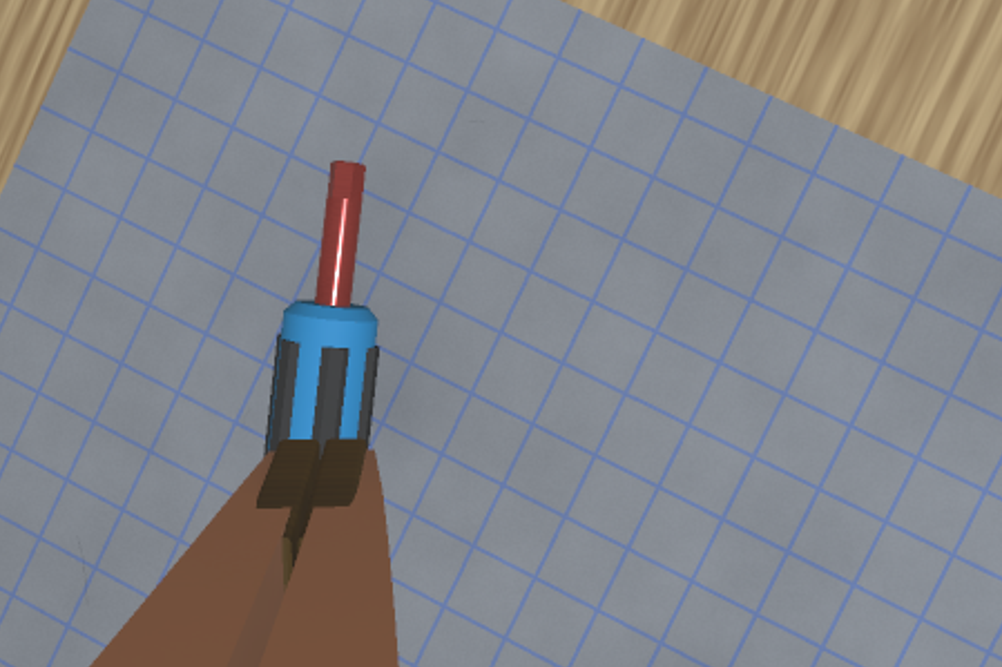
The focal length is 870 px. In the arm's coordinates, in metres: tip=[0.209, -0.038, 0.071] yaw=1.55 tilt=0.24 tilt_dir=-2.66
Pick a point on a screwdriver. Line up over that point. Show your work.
Screwdriver: pixel (329, 335)
Spot straight below the gripper: (418, 367)
Error right in the picture ≈ -0.020 m
Error up in the picture ≈ 0.012 m
Picture right, in the arm's axes = (cos(yaw), sin(yaw)) = (cos(1.55), sin(1.55)) = (0.021, 1.000)
Picture up, in the arm's axes = (-sin(yaw), cos(yaw)) = (-1.000, 0.021)
Move = error right · picture right + error up · picture up = -0.020 · (0.021, 1.000) + 0.012 · (-1.000, 0.021) = (-0.012, -0.020) m
New position = tip + move = (0.209, -0.038) + (-0.012, -0.020) = (0.197, -0.058) m
Length of the move = √((-0.012)² + (-0.020)²) = 0.023 m
Lined up before moving (within 0.02 m)? 0.023 ≥ 0.02, so no
